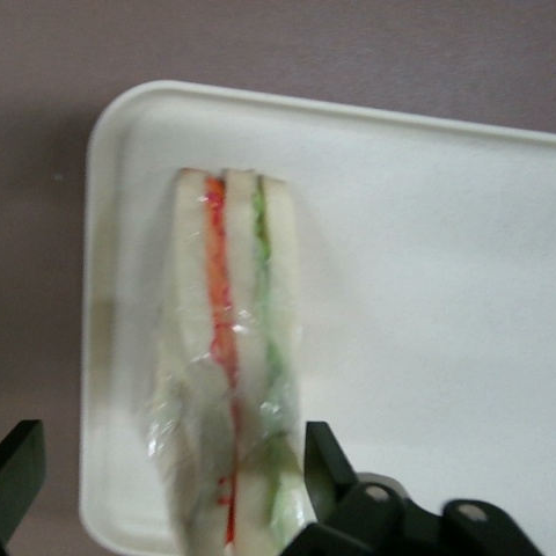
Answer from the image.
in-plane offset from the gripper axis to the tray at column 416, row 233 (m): 0.11 to the right, then 0.07 up
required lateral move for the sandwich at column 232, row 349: right
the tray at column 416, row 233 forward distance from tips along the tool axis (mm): 57
